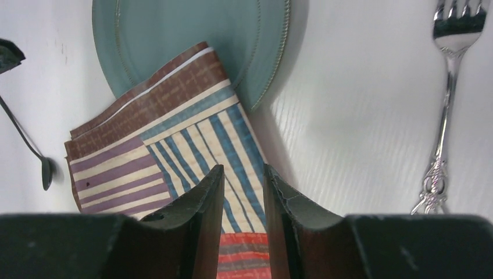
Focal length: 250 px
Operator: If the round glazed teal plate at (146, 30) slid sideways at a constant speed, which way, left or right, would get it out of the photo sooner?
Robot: left
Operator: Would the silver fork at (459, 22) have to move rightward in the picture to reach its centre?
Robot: no
